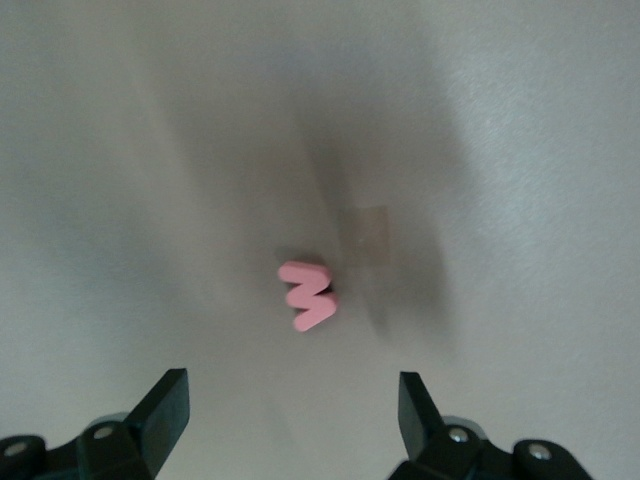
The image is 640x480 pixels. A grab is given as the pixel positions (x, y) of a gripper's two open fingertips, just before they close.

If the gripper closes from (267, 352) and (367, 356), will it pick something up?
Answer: No

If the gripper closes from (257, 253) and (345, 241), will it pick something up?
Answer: No

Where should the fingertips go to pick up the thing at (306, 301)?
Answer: [[270, 298], [355, 285]]

